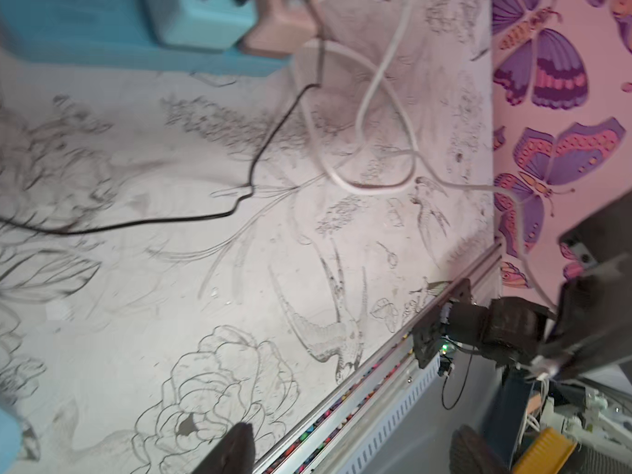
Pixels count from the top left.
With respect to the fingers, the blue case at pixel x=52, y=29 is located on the left.
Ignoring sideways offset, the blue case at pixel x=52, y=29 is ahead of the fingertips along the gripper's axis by 10.9 centimetres.
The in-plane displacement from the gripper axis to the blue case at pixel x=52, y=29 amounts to 13.7 centimetres left and 11.5 centimetres up.
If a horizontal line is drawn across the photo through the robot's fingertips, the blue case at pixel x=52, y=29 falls above it.
